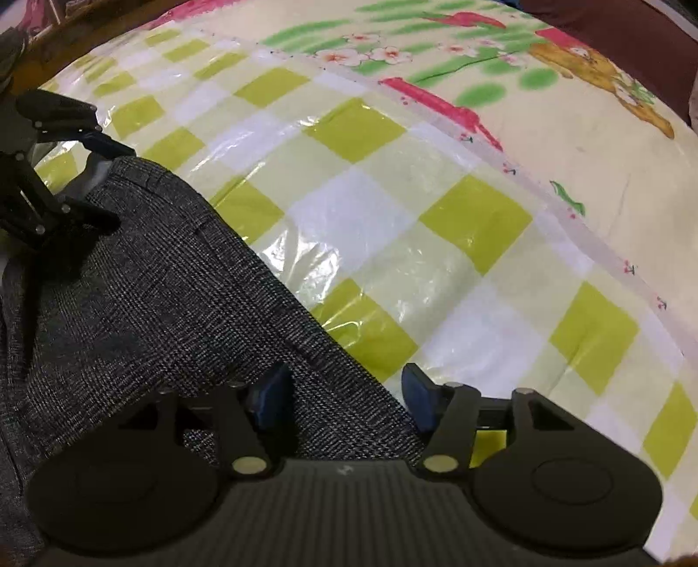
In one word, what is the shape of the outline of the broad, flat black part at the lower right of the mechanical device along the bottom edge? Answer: Round
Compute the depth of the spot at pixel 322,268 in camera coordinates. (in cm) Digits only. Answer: 17.8
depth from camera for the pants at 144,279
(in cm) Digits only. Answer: 15.1
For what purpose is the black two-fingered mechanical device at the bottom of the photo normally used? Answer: It is normally used to grasp and hold objects.
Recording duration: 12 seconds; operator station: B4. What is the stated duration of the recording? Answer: 12 seconds
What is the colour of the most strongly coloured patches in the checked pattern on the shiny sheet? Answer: The most strongly coloured patches are yellowish green.
